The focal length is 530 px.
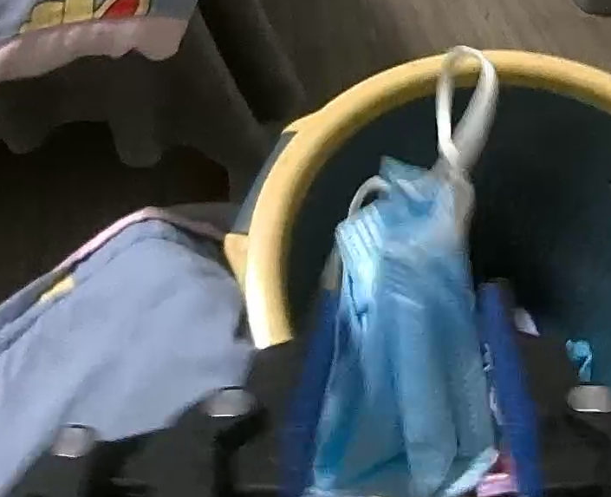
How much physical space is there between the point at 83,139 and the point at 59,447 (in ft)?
2.13

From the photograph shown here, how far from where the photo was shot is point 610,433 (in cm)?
6.5

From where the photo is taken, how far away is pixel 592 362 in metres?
0.39

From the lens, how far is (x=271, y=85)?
0.47m

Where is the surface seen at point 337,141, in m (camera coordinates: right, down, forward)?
(0.016, -0.055, 0.272)

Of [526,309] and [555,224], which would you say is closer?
[555,224]

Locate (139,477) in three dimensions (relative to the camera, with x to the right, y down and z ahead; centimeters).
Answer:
(-2.7, 3.6, 7.6)

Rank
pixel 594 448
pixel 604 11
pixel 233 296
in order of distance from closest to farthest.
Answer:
pixel 594 448
pixel 233 296
pixel 604 11

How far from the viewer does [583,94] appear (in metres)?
0.27

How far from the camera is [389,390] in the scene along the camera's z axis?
10.8cm

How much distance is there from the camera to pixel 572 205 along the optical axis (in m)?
0.34

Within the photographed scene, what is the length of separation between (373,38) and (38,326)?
0.60 m

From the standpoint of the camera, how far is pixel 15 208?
611 millimetres

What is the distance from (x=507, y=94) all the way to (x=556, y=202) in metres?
0.10

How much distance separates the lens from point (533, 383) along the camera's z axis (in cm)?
8.1

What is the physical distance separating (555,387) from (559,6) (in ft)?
2.67

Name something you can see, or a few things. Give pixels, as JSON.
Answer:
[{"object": "blue mask", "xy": [404, 341]}]

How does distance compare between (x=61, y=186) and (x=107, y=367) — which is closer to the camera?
(x=107, y=367)
